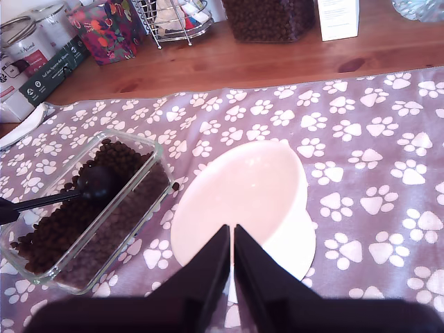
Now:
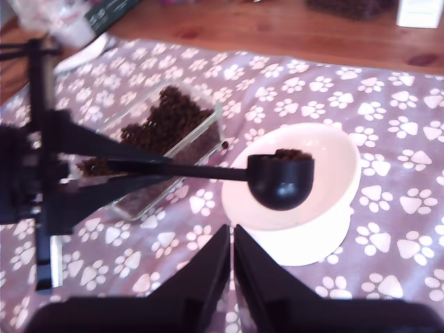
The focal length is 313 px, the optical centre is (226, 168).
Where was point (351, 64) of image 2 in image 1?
[286, 83]
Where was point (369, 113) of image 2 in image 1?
[312, 124]
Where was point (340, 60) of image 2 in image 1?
[275, 82]
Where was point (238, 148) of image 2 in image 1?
[187, 185]
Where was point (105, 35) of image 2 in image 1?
[43, 104]
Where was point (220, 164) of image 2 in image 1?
[173, 207]
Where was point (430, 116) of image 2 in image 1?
[370, 114]
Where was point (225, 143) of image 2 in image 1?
[176, 184]
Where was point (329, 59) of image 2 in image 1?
[265, 83]
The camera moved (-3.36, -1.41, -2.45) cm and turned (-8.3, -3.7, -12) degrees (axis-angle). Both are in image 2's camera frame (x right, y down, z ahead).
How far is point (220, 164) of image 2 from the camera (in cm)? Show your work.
Same point in image 1: (173, 207)
Lens distortion: small
With the camera's turn undone = (173, 207) rotated by (8.3, 3.7, 12) degrees = (192, 152)
Disparity in x = 192 - 220 = -28 px
Pixels from centre = 192 - 226 = -34 px
Depth = (focal length × move right - pixels from centre × move ahead) / disparity = (313 × (-3.36) - (-34) × (-2.45)) / (-28) = (-1051.68 - 83.3) / (-28) = -1134.98 / (-28) = 40.5 cm
